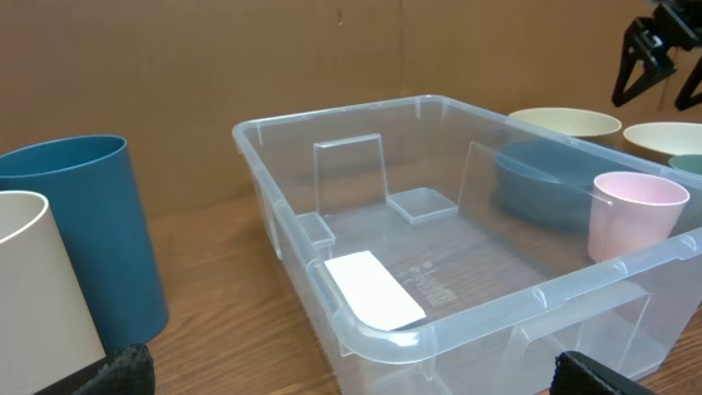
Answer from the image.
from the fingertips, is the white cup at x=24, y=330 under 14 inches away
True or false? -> true
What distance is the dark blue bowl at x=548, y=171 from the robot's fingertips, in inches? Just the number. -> 14.0
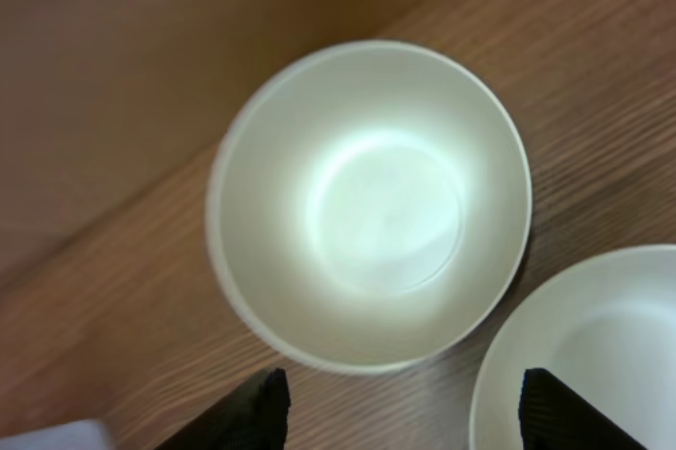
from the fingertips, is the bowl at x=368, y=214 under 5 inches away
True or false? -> false
